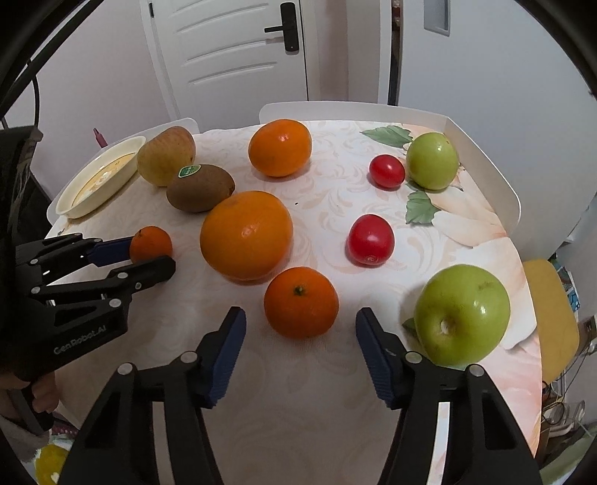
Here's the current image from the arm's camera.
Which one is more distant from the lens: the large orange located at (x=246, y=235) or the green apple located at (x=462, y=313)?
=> the large orange
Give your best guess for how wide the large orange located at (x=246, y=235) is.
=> approx. 5.0 centimetres
